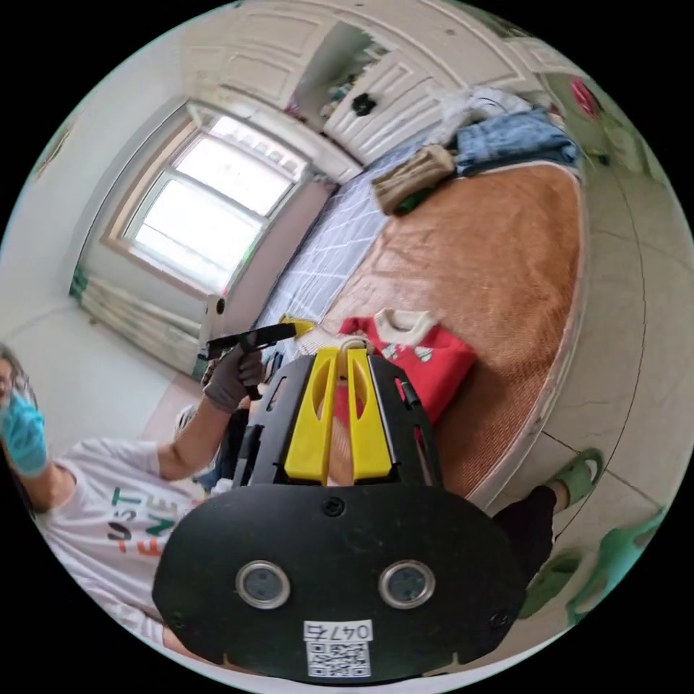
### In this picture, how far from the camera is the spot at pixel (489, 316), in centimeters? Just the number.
24.8

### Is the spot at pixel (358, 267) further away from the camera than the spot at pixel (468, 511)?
yes

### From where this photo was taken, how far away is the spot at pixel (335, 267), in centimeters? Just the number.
83.6

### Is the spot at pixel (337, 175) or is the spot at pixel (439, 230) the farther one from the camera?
spot at pixel (337, 175)

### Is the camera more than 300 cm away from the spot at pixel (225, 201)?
no

